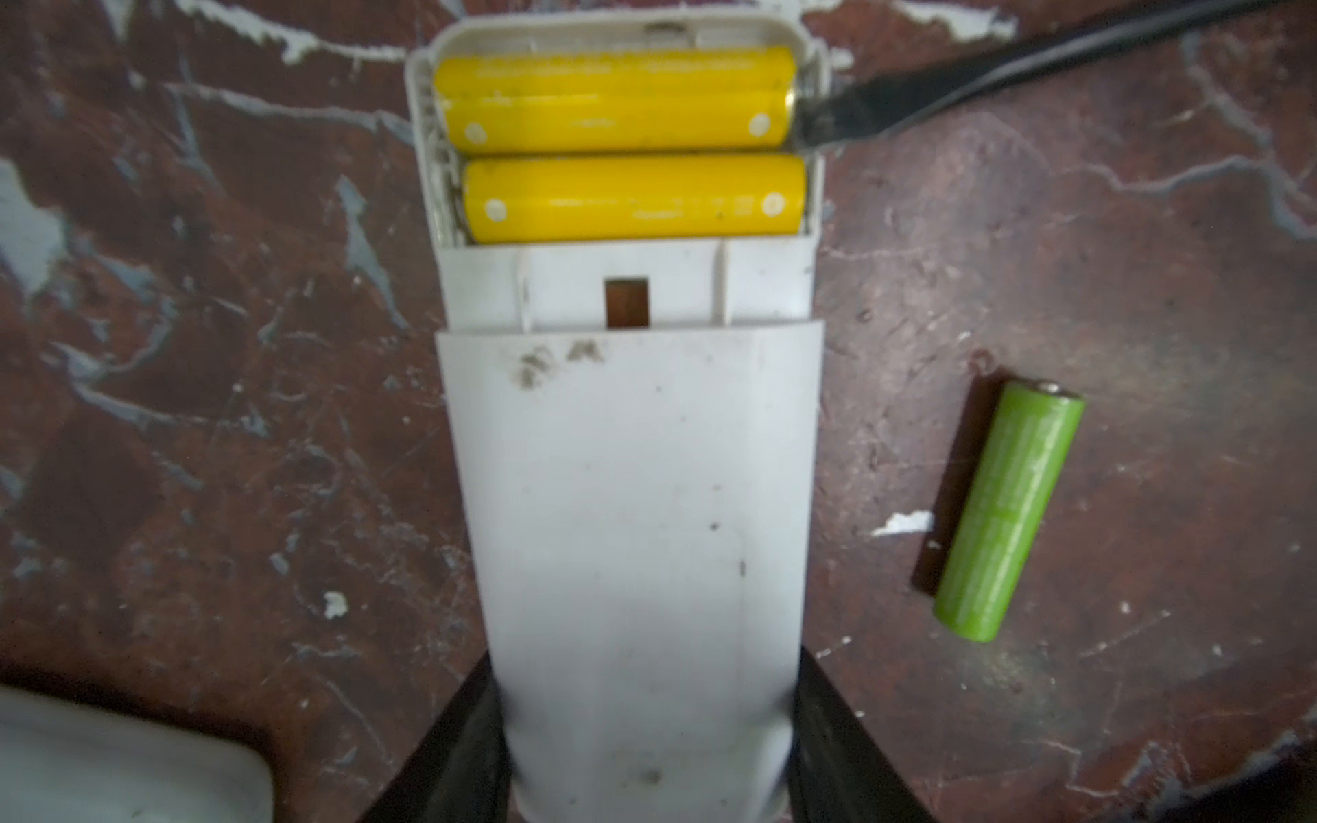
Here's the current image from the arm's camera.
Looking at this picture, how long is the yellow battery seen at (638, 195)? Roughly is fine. 0.04 meters
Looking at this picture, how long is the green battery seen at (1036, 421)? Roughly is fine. 0.04 meters
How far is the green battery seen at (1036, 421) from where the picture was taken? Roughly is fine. 0.07 meters
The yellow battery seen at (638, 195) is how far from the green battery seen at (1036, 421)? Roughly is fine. 0.07 meters
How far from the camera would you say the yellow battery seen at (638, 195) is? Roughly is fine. 0.06 meters
